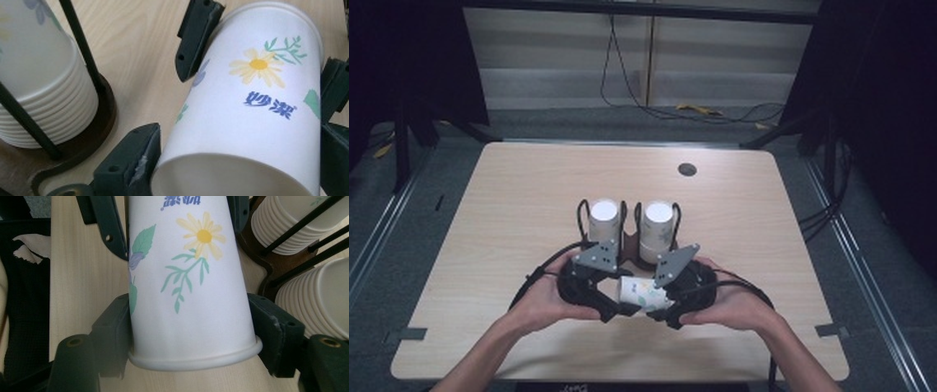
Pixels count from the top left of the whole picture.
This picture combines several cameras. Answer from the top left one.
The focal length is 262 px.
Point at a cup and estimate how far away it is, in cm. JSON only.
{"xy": [242, 136], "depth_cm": 7.3}
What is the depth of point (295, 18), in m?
0.110
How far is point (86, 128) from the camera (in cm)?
19.6
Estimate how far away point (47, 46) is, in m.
0.142
